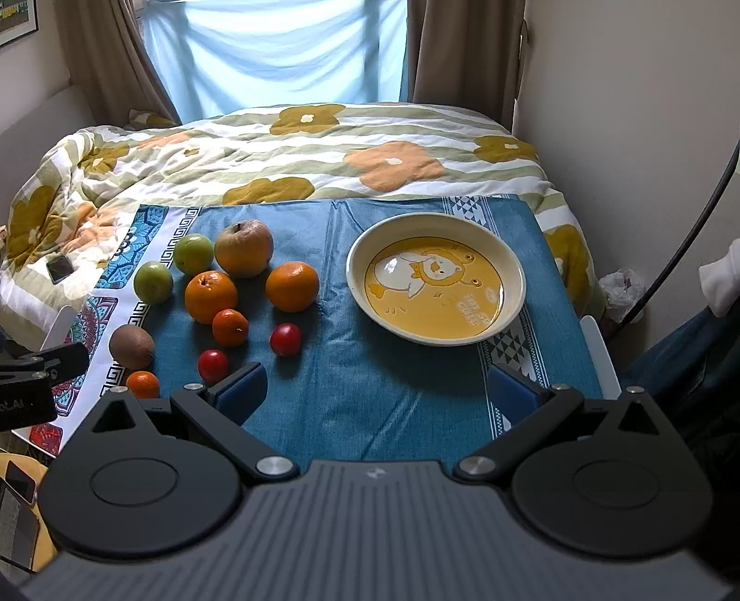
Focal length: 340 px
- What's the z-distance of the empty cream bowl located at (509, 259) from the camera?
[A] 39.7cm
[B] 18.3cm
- [A]
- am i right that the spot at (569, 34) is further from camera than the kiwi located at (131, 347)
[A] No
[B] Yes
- [B]
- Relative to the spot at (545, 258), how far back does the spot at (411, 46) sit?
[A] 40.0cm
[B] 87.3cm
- [B]
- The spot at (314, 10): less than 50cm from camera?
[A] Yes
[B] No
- [B]
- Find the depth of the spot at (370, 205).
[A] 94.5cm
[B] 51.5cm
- [B]
